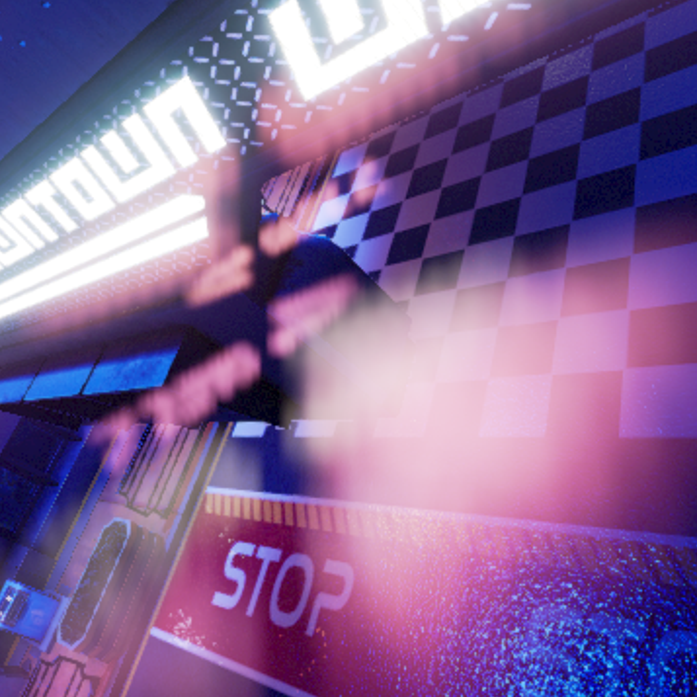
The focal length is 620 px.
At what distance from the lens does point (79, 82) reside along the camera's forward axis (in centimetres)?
114

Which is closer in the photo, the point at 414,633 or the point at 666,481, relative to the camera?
the point at 666,481

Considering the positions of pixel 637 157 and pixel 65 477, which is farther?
pixel 65 477

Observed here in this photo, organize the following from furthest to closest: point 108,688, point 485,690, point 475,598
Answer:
1. point 108,688
2. point 475,598
3. point 485,690

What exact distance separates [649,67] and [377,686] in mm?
10455

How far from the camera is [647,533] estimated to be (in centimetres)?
732

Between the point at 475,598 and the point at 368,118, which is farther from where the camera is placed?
the point at 475,598

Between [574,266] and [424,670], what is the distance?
586cm

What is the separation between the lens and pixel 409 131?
14.8 meters

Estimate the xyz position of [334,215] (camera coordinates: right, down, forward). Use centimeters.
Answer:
(-41, -324, 1488)

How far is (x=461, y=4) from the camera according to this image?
0.89m

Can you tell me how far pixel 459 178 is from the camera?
12.6 metres

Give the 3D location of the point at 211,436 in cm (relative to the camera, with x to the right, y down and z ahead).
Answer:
(-288, 177, 1280)

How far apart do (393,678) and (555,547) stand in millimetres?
2523

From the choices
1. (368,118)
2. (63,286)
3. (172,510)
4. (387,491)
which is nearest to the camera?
(368,118)

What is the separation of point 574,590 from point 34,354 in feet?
21.6

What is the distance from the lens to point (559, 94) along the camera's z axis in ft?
39.7

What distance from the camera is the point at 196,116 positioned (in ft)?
3.97

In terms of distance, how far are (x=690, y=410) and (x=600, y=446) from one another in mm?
1019

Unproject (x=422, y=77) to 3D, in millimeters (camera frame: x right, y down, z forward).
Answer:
(113, -437, 989)

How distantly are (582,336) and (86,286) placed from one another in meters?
8.05

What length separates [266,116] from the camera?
1.17 metres

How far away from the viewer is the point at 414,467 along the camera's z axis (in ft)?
31.4
